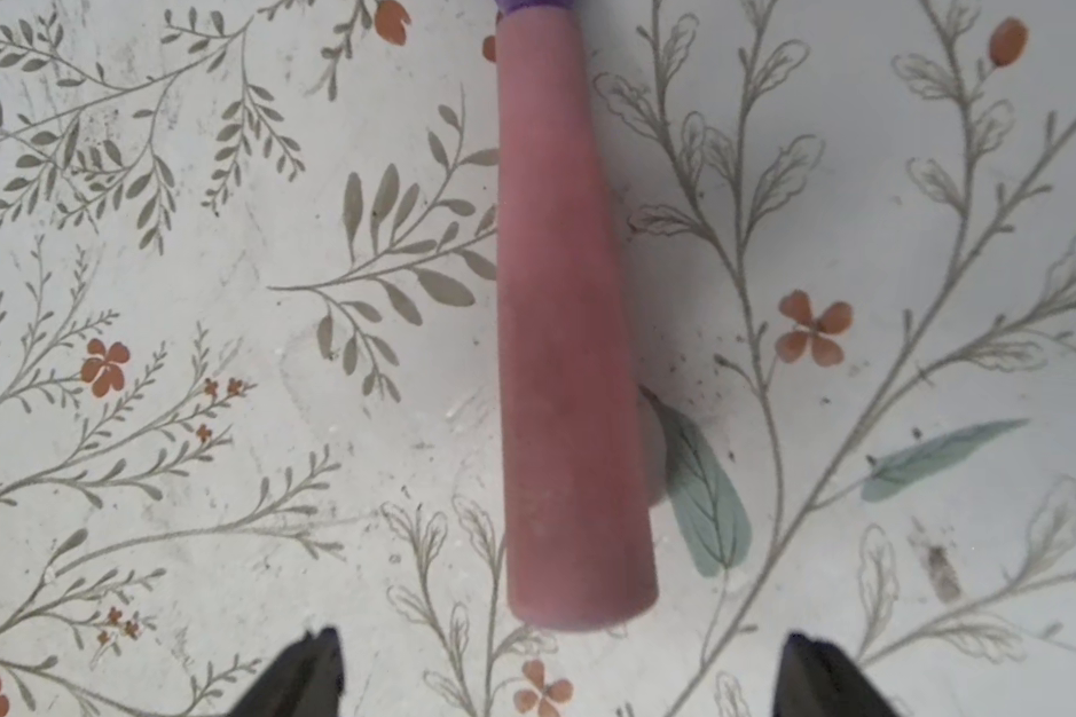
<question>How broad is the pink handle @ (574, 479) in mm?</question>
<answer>~22 mm.</answer>
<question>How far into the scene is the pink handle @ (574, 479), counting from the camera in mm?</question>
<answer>~125 mm.</answer>
